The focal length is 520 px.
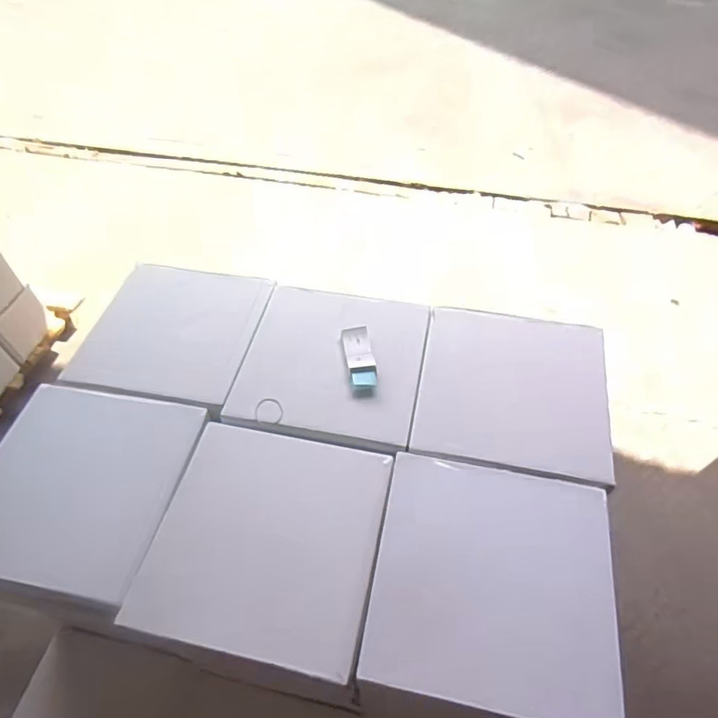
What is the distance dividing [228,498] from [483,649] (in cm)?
41.7

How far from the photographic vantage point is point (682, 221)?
2.19 metres

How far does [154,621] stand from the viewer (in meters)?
0.70

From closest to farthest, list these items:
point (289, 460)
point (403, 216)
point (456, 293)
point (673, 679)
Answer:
point (289, 460) → point (673, 679) → point (456, 293) → point (403, 216)

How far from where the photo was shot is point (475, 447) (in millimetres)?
836

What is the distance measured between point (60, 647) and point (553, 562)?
1008mm

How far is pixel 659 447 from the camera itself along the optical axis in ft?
4.80

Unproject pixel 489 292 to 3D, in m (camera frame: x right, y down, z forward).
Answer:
(0.492, -0.251, 1.940)

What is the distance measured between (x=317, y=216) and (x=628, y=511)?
1.67m

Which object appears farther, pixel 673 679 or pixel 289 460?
pixel 673 679

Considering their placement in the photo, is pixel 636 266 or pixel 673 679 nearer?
pixel 673 679

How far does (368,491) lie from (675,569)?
94.5cm

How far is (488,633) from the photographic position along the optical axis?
0.70 metres

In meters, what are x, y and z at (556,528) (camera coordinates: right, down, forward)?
(0.289, 0.248, 0.755)

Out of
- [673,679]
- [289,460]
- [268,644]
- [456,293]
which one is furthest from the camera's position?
[456,293]

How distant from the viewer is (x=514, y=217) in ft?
6.96

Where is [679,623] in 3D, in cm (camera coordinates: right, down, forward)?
(74.6, 61.4, 120.0)

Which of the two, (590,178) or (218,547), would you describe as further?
(590,178)

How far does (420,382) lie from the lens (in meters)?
0.90

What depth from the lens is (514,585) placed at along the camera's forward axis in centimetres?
72.9

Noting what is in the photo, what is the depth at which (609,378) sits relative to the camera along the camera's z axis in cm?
167.1

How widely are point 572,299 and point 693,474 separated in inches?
30.42

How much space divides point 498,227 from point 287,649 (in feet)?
5.93
